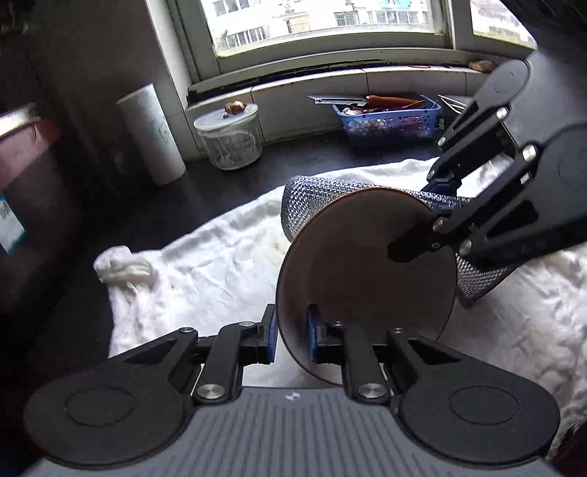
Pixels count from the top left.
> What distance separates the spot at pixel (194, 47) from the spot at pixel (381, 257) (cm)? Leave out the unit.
51.3
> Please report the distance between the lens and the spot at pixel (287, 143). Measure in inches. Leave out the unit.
16.8
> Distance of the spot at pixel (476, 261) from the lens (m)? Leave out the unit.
0.101
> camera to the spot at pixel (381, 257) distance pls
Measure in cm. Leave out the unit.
15.3
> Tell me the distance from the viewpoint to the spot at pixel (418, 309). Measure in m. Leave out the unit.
0.151
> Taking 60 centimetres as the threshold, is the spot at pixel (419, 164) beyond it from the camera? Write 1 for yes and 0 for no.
0
